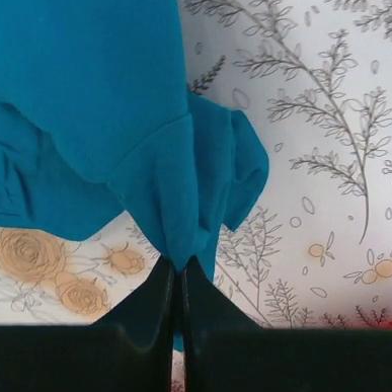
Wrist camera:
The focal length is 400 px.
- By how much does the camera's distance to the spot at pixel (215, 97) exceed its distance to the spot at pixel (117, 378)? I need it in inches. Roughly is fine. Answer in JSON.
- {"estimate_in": 6}
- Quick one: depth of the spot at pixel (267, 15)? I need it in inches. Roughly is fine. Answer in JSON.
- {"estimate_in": 7}
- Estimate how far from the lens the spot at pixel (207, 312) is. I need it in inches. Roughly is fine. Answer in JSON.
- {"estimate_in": 3}
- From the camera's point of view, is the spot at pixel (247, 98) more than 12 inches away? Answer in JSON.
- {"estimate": false}
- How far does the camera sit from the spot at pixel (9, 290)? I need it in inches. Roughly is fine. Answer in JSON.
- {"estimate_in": 9}
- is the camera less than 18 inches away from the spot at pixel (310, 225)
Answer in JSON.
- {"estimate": true}
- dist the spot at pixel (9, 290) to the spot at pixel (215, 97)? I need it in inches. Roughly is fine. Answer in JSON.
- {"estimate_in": 7}
